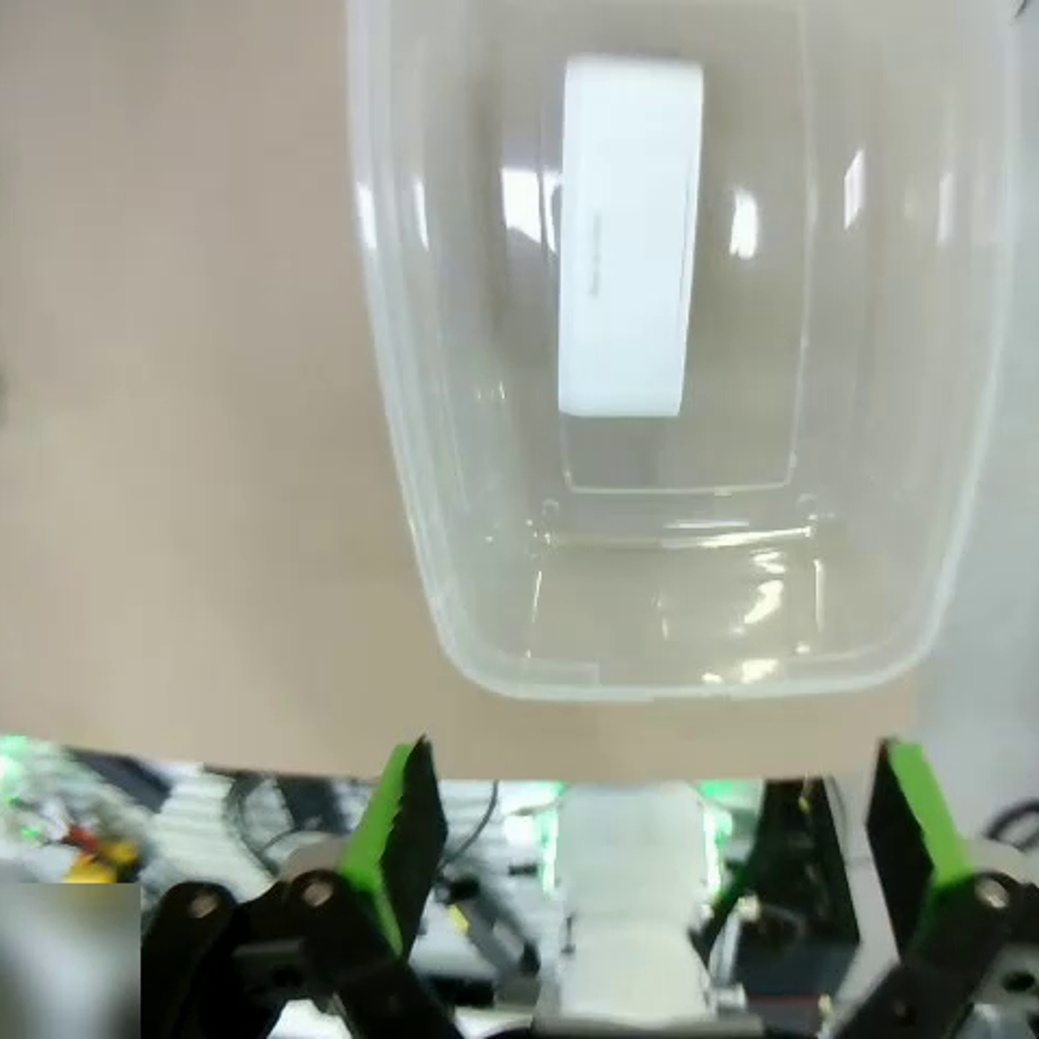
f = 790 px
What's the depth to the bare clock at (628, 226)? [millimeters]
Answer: 261 mm
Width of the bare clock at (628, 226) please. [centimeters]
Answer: 4.7 cm
